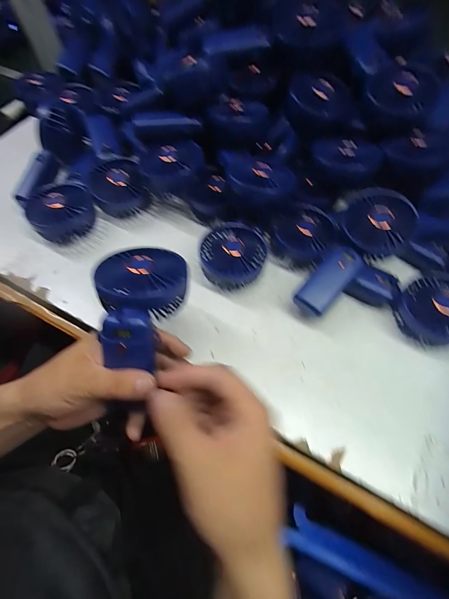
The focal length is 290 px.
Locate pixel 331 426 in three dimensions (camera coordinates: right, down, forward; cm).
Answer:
(11.5, 13.7, 30.7)

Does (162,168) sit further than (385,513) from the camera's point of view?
Yes

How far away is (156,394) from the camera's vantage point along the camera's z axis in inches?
8.08

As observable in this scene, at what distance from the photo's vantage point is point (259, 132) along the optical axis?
422 mm

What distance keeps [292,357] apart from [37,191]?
16.64 inches

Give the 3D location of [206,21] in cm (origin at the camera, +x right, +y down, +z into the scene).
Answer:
(-2.9, -44.1, 46.7)

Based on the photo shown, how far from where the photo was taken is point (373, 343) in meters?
0.349

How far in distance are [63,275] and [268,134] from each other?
1.187ft

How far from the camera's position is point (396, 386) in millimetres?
328

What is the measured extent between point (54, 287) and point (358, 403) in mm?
428

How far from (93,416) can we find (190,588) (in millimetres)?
242

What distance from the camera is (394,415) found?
31.4cm

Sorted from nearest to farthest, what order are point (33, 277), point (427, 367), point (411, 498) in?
point (411, 498) < point (427, 367) < point (33, 277)

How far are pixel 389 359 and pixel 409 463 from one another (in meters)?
0.110

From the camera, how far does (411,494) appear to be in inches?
10.82

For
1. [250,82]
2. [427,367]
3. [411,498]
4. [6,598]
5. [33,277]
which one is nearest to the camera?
[6,598]

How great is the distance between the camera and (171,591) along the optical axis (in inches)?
12.49

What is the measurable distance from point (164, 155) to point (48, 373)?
29.8 centimetres

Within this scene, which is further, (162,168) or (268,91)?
(268,91)

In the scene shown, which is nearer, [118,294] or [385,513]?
[118,294]

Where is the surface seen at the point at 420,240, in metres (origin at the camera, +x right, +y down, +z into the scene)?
(0.260, -0.078, 0.382)

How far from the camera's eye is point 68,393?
0.221m

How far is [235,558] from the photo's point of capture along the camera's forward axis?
163mm
